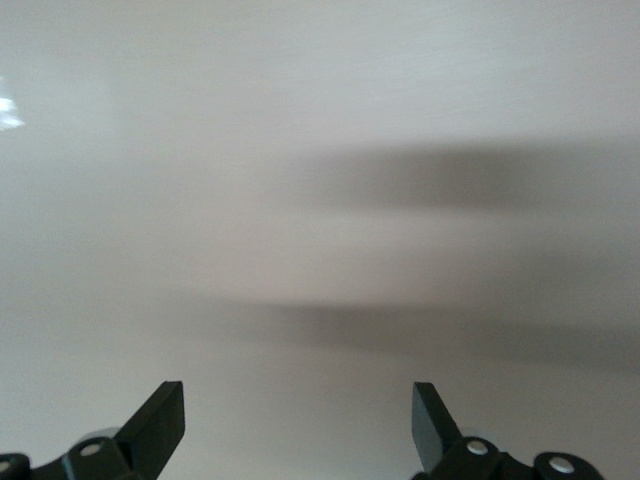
what is the distance from camera to point (34, 100) minus the distance to point (252, 123) -> by 3.5 cm
Estimate how far from the lens point (344, 133) is. -> I'd estimate 19.3 cm.
From the camera, how far is point (121, 329)? -> It's roughly 28.2 cm from the lens.
How far away from the viewer does point (23, 24) sit? -> Its depth is about 22.4 cm.
How far does the camera sit from point (573, 405)? -> Somewhere near 20.3 cm.
What's the range from the camera to point (570, 257)? -> Maybe 18.1 cm.
Give an estimate of the distance between point (573, 405) and point (570, 257). -> About 8.3 cm.
